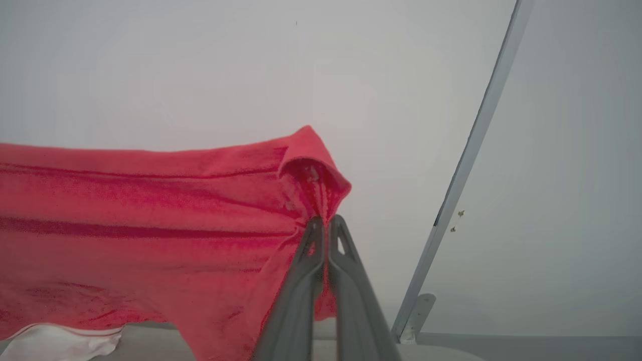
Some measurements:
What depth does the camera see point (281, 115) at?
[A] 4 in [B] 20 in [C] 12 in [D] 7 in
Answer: [C] 12 in
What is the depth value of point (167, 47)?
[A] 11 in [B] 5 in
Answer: [A] 11 in
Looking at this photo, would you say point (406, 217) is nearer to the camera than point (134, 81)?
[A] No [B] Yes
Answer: [A] No
